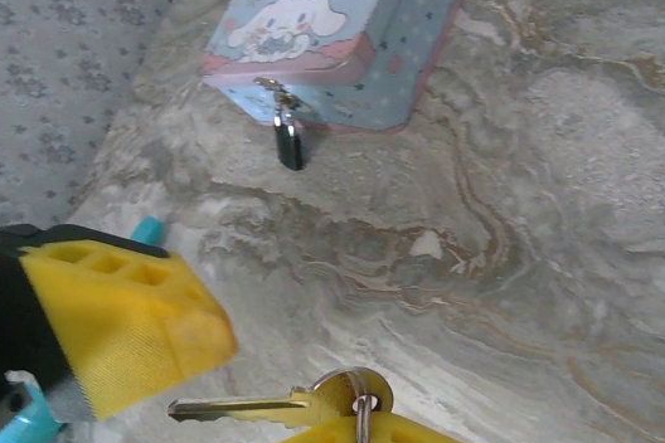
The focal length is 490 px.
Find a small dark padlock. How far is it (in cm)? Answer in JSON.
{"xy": [289, 142], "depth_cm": 38.1}
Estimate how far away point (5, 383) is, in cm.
12.7
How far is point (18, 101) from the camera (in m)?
0.587
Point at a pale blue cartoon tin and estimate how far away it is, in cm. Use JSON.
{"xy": [348, 29], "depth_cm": 30.3}
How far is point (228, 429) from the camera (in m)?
0.336
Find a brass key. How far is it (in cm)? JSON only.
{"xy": [331, 399], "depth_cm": 10.2}
